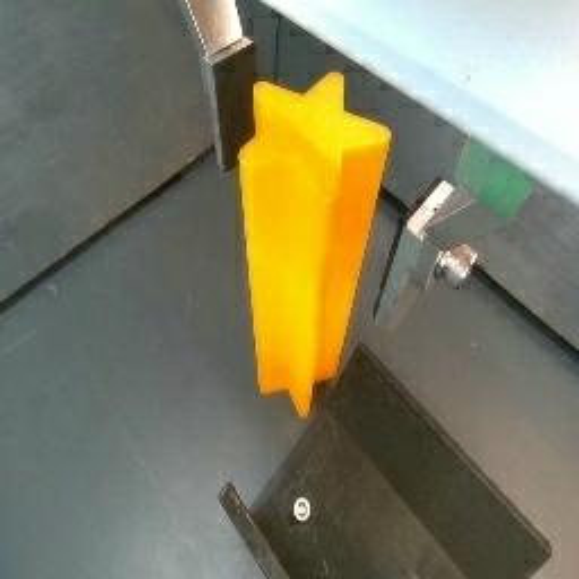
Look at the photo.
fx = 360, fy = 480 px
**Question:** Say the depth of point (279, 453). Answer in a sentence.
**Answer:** The camera is 225 mm from point (279, 453).

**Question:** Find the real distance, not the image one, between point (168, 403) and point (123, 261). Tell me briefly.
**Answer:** 105 mm or so.

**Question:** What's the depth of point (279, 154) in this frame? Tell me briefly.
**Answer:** Depth: 122 mm.

